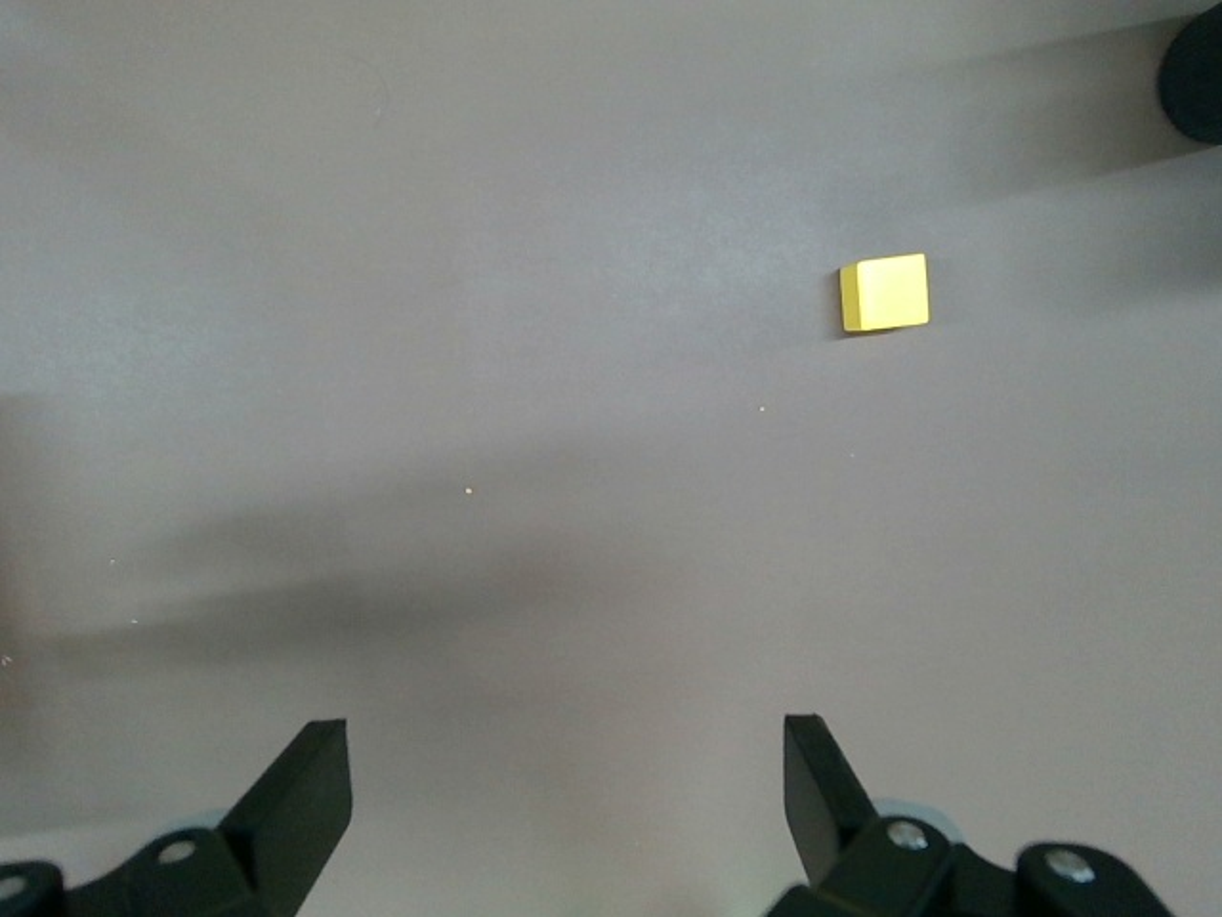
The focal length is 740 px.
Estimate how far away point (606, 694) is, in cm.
63.3
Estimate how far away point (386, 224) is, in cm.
57.5
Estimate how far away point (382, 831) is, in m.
0.658
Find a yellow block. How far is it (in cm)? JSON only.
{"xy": [884, 291], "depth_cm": 52.9}
